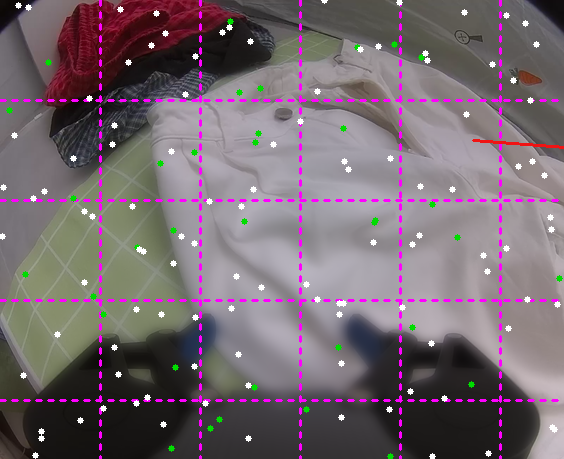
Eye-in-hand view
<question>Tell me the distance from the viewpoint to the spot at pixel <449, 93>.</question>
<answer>Approximately 24.1 cm.</answer>
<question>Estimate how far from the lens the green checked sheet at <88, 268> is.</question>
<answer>Approximately 16.9 cm.</answer>
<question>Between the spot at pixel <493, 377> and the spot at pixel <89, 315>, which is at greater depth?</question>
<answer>The spot at pixel <89, 315>.</answer>
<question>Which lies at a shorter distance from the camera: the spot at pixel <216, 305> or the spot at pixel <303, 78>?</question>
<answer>The spot at pixel <216, 305>.</answer>
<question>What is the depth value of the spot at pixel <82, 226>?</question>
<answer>Approximately 18.2 cm.</answer>
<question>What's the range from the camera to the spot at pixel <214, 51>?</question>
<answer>Approximately 25.7 cm.</answer>
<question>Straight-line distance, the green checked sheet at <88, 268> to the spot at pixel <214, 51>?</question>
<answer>Approximately 28.3 cm.</answer>
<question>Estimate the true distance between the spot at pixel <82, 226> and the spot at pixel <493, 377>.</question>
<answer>Approximately 27.3 cm.</answer>
